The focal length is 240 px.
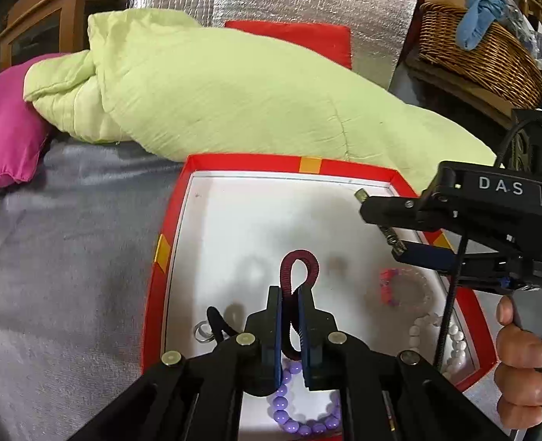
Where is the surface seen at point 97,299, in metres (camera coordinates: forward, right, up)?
(0.151, -0.146, -0.063)

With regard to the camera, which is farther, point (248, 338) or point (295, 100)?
point (295, 100)

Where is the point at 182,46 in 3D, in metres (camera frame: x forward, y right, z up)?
(0.195, -0.100, 0.191)

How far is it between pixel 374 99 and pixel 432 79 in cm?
63.8

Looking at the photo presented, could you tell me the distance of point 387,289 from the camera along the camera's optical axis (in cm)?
17.9

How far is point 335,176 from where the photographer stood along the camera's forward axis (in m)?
0.284

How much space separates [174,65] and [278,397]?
29.7 cm

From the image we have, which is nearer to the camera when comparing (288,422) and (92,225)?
(288,422)

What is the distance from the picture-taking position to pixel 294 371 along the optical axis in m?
0.131

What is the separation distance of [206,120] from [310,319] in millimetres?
213

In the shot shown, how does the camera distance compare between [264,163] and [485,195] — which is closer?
[485,195]

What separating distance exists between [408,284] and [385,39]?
2.872ft

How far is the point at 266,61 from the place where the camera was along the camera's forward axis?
8.37 inches

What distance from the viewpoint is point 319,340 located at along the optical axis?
7.5cm

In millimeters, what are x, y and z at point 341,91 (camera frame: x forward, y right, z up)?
(234, 78, 149)

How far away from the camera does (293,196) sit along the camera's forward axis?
0.836 feet

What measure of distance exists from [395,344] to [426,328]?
37mm

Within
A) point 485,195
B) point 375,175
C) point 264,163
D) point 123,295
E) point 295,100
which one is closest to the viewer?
point 485,195

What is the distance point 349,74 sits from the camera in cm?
25.0

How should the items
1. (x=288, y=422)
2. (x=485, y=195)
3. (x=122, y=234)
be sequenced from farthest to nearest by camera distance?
(x=122, y=234) > (x=288, y=422) > (x=485, y=195)

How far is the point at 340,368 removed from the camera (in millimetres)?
65

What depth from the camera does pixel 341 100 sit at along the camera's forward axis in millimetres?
236

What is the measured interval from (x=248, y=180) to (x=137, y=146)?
16.5 cm
